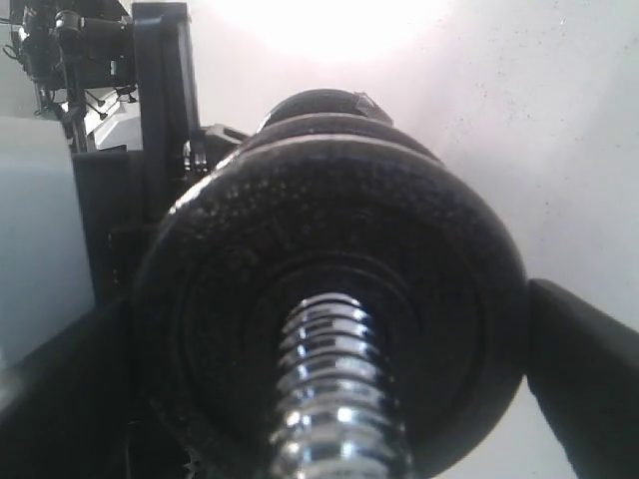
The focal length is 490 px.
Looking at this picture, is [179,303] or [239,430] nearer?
[239,430]

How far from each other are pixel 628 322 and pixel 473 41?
0.157 meters

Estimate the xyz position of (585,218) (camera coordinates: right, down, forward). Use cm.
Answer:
(11.3, 0.0, 21.0)

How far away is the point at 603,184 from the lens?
8.01 inches

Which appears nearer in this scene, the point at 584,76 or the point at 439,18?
the point at 584,76

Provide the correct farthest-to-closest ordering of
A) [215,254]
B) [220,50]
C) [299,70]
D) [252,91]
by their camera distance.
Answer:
[220,50] > [252,91] > [299,70] > [215,254]

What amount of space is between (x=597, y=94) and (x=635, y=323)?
9.3 centimetres

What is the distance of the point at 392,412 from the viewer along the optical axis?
7.4 centimetres

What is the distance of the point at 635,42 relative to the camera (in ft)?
0.632

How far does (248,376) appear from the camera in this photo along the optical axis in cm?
9.7

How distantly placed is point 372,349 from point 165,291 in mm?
39

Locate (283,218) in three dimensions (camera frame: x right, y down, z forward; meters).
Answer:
(-0.006, 0.000, 0.088)

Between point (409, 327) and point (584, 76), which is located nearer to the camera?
point (409, 327)

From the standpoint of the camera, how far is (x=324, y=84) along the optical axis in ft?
1.315

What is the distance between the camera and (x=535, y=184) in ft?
0.756

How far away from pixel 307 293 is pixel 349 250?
0.46 inches

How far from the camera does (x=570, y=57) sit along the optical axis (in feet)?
0.709

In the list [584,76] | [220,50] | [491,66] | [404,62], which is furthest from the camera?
[220,50]

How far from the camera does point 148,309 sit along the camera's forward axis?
0.092m

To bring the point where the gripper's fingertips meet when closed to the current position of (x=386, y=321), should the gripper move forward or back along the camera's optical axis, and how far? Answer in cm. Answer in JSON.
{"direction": "back", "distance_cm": 2.6}

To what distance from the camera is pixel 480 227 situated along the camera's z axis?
0.090 metres

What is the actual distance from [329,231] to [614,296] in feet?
0.533

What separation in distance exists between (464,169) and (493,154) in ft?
0.066

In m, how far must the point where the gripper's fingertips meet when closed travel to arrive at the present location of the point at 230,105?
0.526

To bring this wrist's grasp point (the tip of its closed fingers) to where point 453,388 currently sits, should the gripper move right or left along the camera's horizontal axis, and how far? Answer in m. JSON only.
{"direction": "right", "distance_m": 0.028}

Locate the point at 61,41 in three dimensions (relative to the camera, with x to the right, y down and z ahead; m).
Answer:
(-0.659, -0.452, 1.277)

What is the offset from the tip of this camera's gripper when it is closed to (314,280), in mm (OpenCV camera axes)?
(0, -20, -29)
